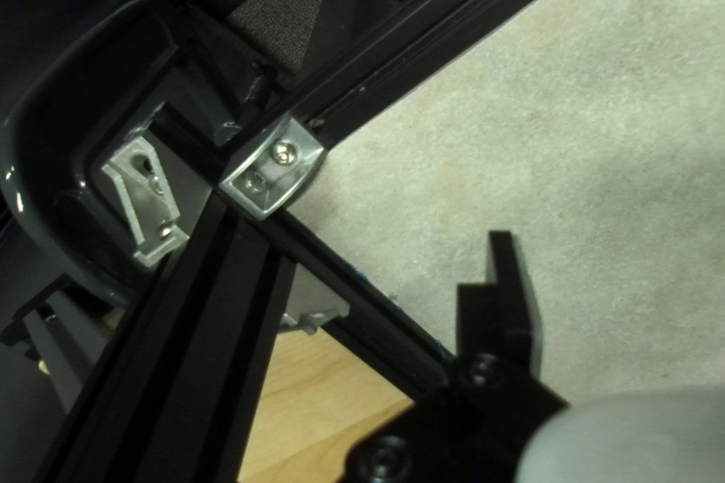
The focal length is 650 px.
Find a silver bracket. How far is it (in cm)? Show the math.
Location: (273, 165)
Edges: (236, 202), (307, 130)
Size in pixels = sqrt((307 - 236)^2 + (202 - 130)^2) = 101 px
Actual size ≈ 3.5 cm
Distance = focal length * actual size / size in pixels = 650 * 3.5 / 101 = 22.5 cm
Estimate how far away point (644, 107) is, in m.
0.222
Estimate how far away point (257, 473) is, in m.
0.358
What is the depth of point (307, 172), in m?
0.230
